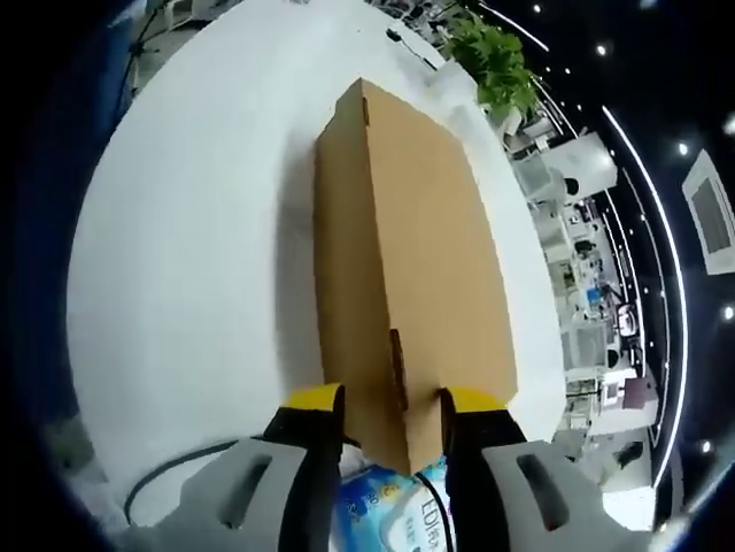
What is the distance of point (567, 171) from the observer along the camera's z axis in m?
3.81

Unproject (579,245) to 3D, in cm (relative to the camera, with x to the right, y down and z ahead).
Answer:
(446.1, -79.4, 415.9)

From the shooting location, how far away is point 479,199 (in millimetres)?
231

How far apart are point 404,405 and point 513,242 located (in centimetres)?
59.1

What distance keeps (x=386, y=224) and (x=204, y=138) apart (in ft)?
0.63

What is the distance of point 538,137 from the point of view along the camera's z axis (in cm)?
436.8

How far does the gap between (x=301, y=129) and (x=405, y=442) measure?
0.29 meters

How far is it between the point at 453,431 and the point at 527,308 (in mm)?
557

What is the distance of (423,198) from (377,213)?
0.158 ft

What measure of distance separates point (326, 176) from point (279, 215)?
5.2cm

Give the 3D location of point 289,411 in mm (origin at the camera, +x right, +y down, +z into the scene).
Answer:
(-36, 51, 80)

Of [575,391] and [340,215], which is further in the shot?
[575,391]

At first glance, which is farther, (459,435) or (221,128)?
(221,128)

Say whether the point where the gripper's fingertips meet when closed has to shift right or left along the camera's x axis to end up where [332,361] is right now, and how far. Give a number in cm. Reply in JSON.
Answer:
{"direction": "left", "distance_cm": 4.7}

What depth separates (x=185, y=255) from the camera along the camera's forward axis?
12.9 cm

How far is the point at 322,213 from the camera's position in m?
0.19

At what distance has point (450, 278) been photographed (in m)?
0.15

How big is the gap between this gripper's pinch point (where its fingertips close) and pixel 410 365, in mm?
18

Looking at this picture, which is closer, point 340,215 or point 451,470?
point 451,470

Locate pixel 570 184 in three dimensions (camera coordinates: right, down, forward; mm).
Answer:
(2242, -1150, 2104)

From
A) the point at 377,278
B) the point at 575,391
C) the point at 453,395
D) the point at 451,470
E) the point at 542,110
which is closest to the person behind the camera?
the point at 451,470

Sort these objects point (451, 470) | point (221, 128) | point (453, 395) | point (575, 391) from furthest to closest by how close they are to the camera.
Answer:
point (575, 391)
point (221, 128)
point (453, 395)
point (451, 470)

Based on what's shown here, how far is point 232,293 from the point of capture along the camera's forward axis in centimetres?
14.8

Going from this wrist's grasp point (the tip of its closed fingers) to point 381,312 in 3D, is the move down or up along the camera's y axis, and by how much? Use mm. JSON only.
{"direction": "up", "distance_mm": 39}

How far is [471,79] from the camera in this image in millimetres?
473

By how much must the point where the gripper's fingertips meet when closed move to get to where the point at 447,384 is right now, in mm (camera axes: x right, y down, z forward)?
(26, 5, 1)

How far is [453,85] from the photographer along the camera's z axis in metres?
0.51
